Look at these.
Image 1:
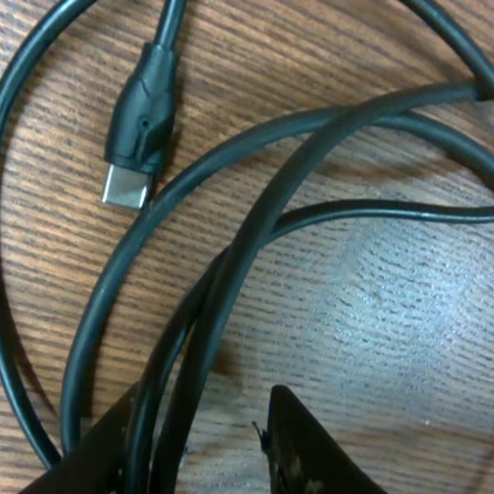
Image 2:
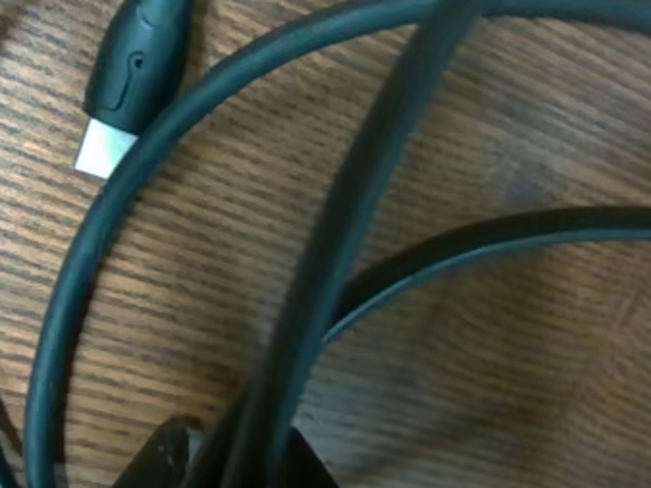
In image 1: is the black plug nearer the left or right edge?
left
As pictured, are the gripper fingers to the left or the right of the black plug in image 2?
right
